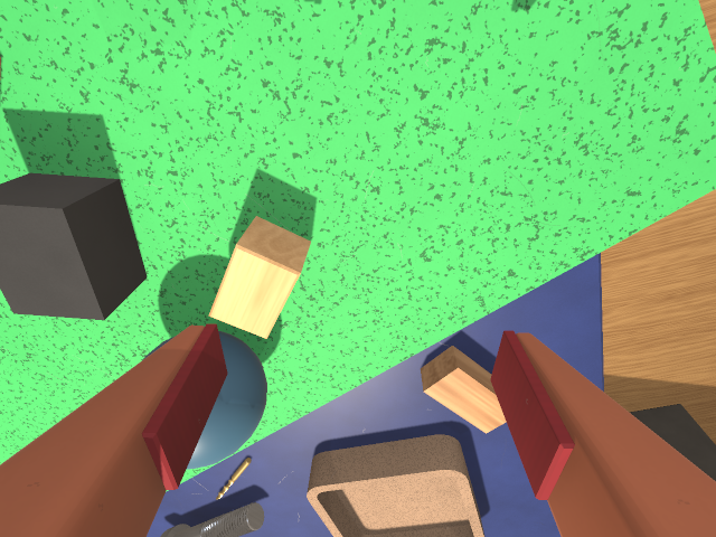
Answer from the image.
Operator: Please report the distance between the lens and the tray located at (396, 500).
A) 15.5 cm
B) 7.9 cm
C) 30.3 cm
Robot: C
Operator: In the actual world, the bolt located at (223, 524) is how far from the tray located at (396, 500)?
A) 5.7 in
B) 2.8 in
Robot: A
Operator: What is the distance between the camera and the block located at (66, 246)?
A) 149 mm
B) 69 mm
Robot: A
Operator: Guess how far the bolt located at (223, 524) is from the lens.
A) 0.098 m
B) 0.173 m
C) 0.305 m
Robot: C
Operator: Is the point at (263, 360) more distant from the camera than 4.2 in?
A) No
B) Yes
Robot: B
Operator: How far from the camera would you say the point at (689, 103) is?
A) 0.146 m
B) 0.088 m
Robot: A
